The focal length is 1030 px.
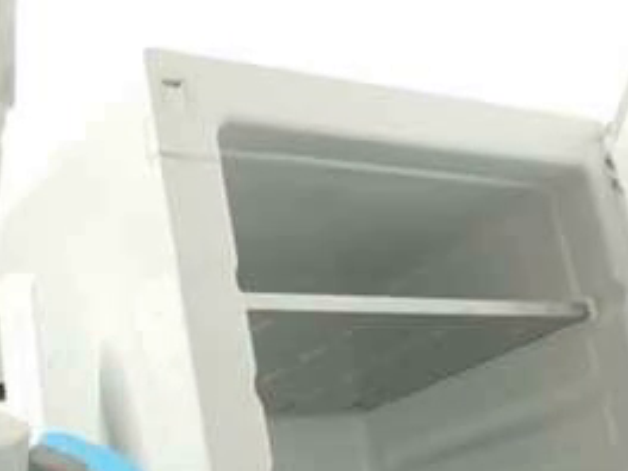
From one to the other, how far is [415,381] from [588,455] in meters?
0.137

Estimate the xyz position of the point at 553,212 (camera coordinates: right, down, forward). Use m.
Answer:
(0.143, -0.012, 0.641)

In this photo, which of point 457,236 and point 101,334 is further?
point 457,236

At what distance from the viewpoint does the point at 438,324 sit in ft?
1.900

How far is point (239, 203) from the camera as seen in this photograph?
1.830 ft

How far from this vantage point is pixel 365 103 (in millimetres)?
547

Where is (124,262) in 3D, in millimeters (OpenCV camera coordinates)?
(-93, 13, 507)

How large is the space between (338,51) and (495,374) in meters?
0.323

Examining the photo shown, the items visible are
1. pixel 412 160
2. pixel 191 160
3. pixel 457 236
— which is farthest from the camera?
pixel 457 236

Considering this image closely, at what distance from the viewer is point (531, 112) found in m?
0.616

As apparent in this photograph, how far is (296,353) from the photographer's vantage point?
1.903 feet

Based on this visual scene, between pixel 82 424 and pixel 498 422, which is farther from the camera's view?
pixel 498 422

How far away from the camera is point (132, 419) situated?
496mm

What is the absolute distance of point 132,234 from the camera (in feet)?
1.637

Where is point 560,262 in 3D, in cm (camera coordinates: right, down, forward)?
(14.7, 1.8, 63.6)

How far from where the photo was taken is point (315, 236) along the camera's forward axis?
624 mm

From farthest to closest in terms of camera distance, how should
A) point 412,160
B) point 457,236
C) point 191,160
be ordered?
1. point 457,236
2. point 412,160
3. point 191,160

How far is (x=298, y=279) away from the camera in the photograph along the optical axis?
680mm

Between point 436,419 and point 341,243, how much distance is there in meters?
0.169

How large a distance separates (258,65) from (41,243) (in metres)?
0.181

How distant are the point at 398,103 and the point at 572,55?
0.203m

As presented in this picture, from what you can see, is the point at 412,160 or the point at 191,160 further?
the point at 412,160

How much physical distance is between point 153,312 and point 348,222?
174 mm
